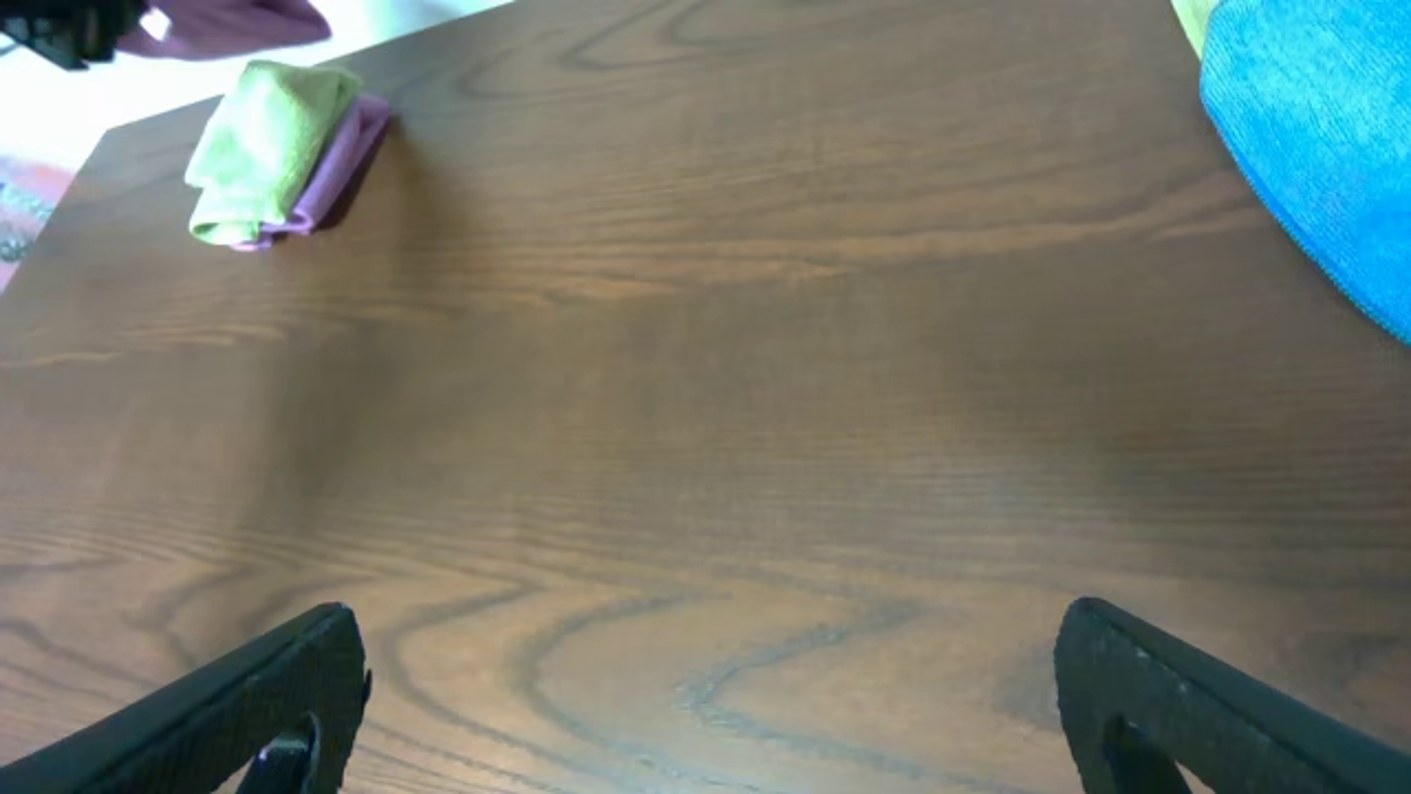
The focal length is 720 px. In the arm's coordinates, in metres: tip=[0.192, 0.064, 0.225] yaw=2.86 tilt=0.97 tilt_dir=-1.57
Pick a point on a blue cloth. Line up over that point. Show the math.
Blue cloth: pixel (1306, 65)
Spot straight below the gripper: (917, 737)
Error right in the image ≈ 0.215 m
Error up in the image ≈ 0.281 m
Image right, in the arm's axes = (cos(yaw), sin(yaw)) = (cos(2.86), sin(2.86)) = (-0.961, 0.278)
Image up, in the arm's axes = (-sin(yaw), cos(yaw)) = (-0.278, -0.961)
Move = error right · image right + error up · image up = 0.215 · (-0.961, 0.278) + 0.281 · (-0.278, -0.961) = (-0.285, -0.210) m
New position = tip + move = (0.192, 0.064) + (-0.285, -0.210) = (-0.093, -0.146) m
Distance to move = √((-0.285)² + (-0.210)²) = 0.354 m
Lined up before the move (within 0.02 m)? 0.354 ≥ 0.02, so no
